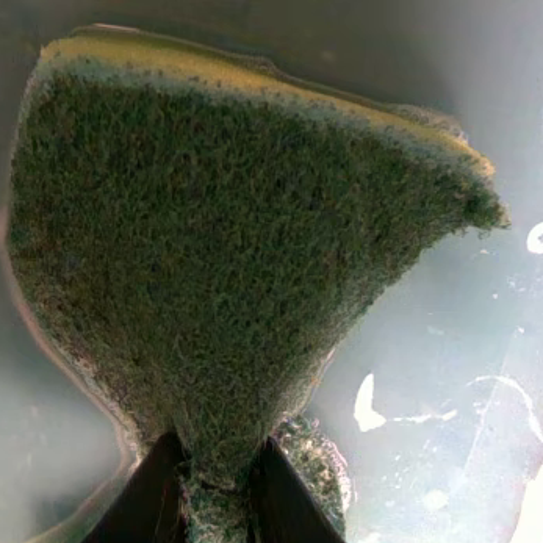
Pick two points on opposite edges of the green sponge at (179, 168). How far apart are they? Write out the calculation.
True size ≈ 6.2 cm
Edge pixels: (53, 44), (347, 332)
Size in the image = √((347 − 53)² + (332 − 44)²) = 412 px
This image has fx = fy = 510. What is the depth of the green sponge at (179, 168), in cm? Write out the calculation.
Distance from the camera = focal length × true size / size in the image = 510 × 6.2 / 412 = 7.7 cm
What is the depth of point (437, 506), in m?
0.123
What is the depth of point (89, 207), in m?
0.077
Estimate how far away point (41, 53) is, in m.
0.074
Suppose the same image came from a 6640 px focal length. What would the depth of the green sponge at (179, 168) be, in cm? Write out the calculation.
Distance from the camera = focal length × true size / size in the image = 6640 × 6.2 / 412 = 99.9 cm
